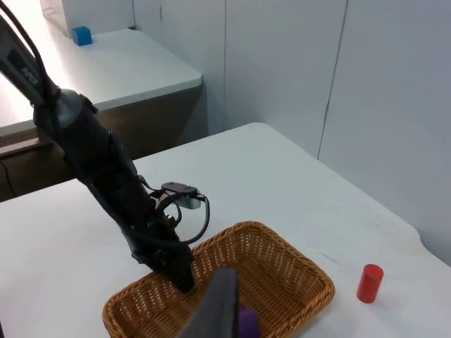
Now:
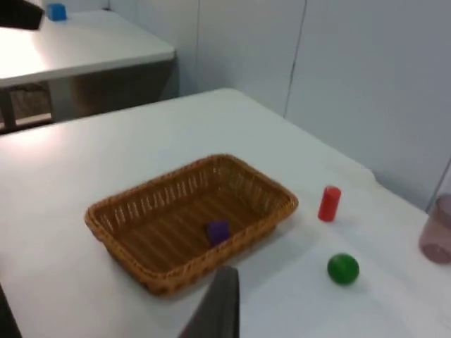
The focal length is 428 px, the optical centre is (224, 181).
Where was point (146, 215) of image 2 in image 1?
[168, 299]
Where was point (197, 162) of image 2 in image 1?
[223, 233]
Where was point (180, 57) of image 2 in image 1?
[207, 82]
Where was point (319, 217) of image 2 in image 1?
[359, 297]
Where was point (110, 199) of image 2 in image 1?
[130, 289]
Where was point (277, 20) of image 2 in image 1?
[310, 58]
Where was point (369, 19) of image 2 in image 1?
[415, 68]
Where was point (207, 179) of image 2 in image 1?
[234, 251]
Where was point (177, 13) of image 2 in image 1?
[203, 38]
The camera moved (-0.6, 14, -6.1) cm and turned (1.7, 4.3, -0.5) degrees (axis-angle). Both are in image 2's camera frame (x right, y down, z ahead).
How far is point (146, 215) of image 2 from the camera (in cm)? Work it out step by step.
Match in image 1: (168, 299)
Lens distortion: small
Without the rotation = (168, 299) rotated by (-1.7, -4.3, 0.5) degrees = (133, 314)
Parallax in y = 314 − 215 = 99 px
Pixels from centre = 314 − 181 = 133 px
Depth = (focal length × move down − pixels from centre × move ahead) ÷ parallax = (428 × 14 − 133 × (-6.1)) ÷ 99 = (5992 − (-811.3)) ÷ 99 = 6803.3 ÷ 99 = 68.7 cm
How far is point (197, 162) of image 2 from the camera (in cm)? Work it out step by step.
Match in image 1: (223, 233)
Lens distortion: small
Without the rotation = (223, 233) rotated by (-1.7, -4.3, 0.5) degrees = (190, 246)
Parallax in y = 246 − 162 = 84 px
Pixels from centre = 246 − 181 = 65 px
Depth = (focal length × move down − pixels from centre × move ahead) ÷ parallax = (428 × 14 − 65 × (-6.1)) ÷ 84 = (5992 − (-396.5)) ÷ 84 = 6388.5 ÷ 84 = 76.1 cm
